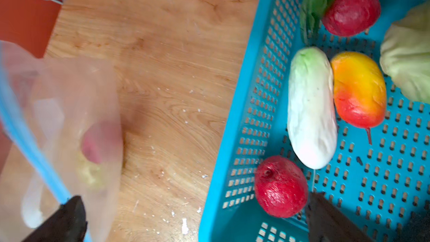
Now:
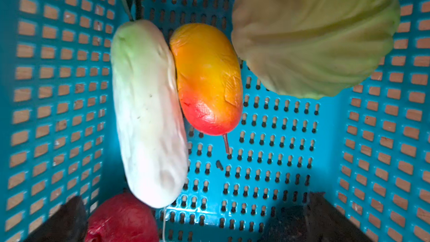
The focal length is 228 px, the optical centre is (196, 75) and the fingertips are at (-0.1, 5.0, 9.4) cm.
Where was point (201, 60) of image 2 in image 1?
[356, 72]
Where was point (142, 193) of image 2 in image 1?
[301, 153]
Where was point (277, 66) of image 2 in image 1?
[417, 75]
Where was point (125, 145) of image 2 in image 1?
[294, 118]
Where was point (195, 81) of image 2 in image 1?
[350, 84]
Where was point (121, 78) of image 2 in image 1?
[299, 75]
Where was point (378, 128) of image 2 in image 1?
out of view
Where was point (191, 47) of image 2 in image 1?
[347, 63]
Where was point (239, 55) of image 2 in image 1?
[385, 71]
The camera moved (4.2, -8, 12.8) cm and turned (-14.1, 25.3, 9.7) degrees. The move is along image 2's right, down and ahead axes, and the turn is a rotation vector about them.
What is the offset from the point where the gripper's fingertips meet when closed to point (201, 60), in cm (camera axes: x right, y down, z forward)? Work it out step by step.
Same point in image 1: (356, 72)
Lens distortion: small
Corrected for the turn = (356, 72) rotated by (14.1, -25.3, -9.7) degrees = (232, 4)
Shift in y = 4 - 60 = -56 px
Pixels from centre = 4 - 75 = -71 px
Depth = (focal length * move down - pixels from centre * move ahead) / shift = (228 * (-8) - (-71) * 12.8) / (-56) = (-1824 - (-908.8)) / (-56) = -915.2 / (-56) = 16.3 cm
Right of the camera = (x - centre x) * depth / focal length = (201 - 196) * 16.3 / 228 = 0.4 cm
Down from the camera = (y - centre y) * depth / focal length = (60 - 75) * 16.3 / 228 = -1.1 cm
Offset = (right, down, depth) - fingertips = (0.4, -1.1, 16.3) - (-0.1, 5.0, 9.4) = (0.5, -6.1, 6.9) cm
Between the fingers? no
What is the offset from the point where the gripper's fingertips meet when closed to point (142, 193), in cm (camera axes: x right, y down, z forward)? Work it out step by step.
Same point in image 1: (301, 153)
Lens distortion: small
Corrected for the turn = (301, 153) rotated by (14.1, -25.3, -9.7) degrees = (197, 81)
Shift in y = 81 - 193 = -112 px
Pixels from centre = 81 - 75 = 6 px
Depth = (focal length * move down - pixels from centre * move ahead) / shift = (228 * (-8) - 6 * 12.8) / (-112) = (-1824 - 76.8) / (-112) = -1900.8 / (-112) = 17.0 cm
Right of the camera: about -4.0 cm
Down from the camera: about 8.2 cm
Offset = (right, down, depth) - fingertips = (-4.0, 8.2, 17.0) - (-0.1, 5.0, 9.4) = (-3.9, 3.2, 7.6) cm
Between the fingers? no
